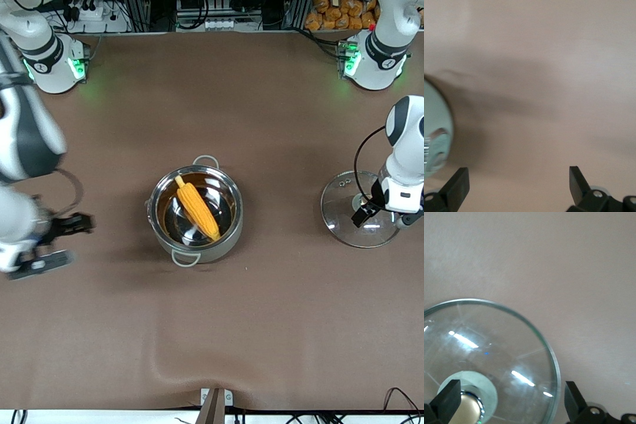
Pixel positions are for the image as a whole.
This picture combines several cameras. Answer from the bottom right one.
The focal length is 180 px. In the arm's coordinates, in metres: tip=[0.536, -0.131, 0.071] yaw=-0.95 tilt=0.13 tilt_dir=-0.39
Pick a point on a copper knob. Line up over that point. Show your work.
Copper knob: at (465, 409)
Spot straight below the gripper: (510, 367)
Offset right in the image ~ -0.049 m
Offset up in the image ~ -0.028 m
Image right, in the arm's axes = (cos(yaw), sin(yaw)) = (cos(-0.95), sin(-0.95)) = (0.582, -0.813)
Image up, in the arm's axes = (-sin(yaw), cos(yaw)) = (0.813, 0.582)
Move = offset right * image right + offset up * image up = -0.049 * (0.582, -0.813) + (-0.028) * (0.813, 0.582) = (-0.051, 0.024) m
New position = tip + move = (0.536, -0.131) + (-0.051, 0.024) = (0.485, -0.107) m
Length of the move = sqrt((-0.051)**2 + 0.024**2) = 0.056 m
Lined up before the move (within 0.02 m)? 0.056 >= 0.02, so no
